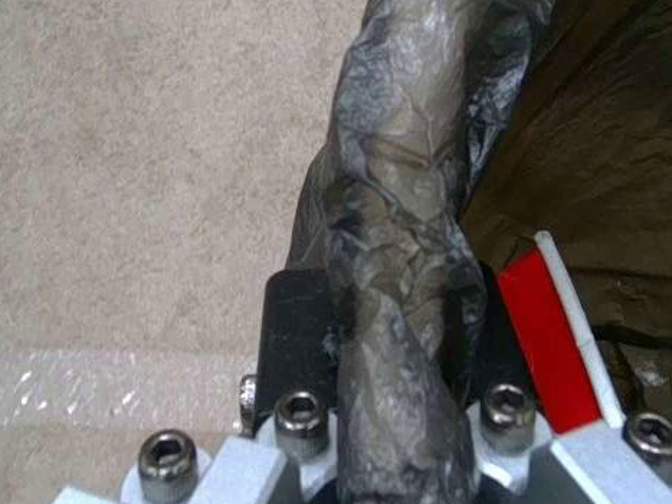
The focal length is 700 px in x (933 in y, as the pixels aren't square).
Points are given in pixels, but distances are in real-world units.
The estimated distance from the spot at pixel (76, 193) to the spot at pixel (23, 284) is 7 centimeters.
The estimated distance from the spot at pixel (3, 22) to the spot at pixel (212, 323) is 32 centimeters.
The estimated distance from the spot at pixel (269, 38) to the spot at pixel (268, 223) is 16 centimeters.
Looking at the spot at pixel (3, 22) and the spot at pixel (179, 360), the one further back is the spot at pixel (3, 22).
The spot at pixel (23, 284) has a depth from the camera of 51 centimeters.
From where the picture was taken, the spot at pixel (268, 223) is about 54 centimeters away.
